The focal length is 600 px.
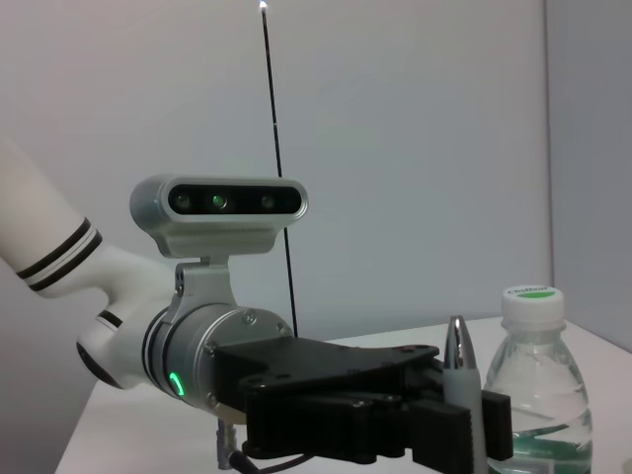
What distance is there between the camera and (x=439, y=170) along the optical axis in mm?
782

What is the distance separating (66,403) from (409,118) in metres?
0.559

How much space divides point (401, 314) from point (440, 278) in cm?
7.2

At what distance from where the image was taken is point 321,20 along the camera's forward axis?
0.740m

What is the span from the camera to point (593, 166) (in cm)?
69.4

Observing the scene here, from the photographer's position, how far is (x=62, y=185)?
2.438ft

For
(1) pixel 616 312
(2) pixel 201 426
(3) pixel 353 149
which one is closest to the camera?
(2) pixel 201 426

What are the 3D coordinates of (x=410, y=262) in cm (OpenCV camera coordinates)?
(11.8, 3.2, 80.3)

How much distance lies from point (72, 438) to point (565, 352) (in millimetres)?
466

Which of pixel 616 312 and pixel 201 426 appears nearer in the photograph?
pixel 201 426

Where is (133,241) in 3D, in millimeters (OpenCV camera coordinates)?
(-240, 4, 763)

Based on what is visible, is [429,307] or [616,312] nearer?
[616,312]

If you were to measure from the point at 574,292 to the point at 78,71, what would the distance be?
66.8 cm

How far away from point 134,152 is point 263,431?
1.971ft

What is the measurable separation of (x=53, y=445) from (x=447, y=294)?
1.779 feet

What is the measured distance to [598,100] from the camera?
672mm

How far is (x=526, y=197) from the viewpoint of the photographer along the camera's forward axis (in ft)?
2.604

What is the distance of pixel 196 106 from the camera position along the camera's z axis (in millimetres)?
744

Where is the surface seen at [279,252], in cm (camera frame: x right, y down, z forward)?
(-5.7, 1.9, 79.5)

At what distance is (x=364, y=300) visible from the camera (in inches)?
31.95

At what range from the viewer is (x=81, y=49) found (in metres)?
0.720

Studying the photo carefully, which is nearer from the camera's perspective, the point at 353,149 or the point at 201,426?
the point at 201,426

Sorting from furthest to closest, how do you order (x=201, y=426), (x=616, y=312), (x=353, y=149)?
(x=353, y=149) > (x=616, y=312) > (x=201, y=426)
